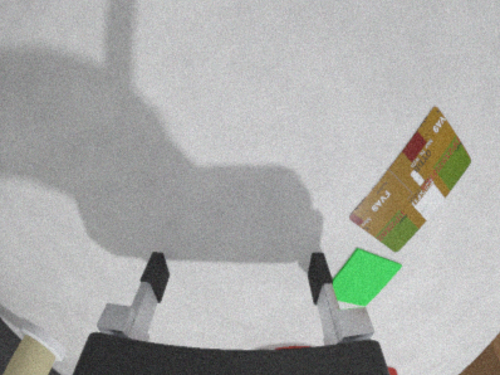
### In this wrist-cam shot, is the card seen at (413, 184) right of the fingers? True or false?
true

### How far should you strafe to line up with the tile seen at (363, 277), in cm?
right by 8.9

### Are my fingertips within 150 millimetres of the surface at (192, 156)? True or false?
true

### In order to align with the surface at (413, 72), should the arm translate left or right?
right

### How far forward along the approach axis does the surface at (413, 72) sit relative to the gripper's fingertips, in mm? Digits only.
6

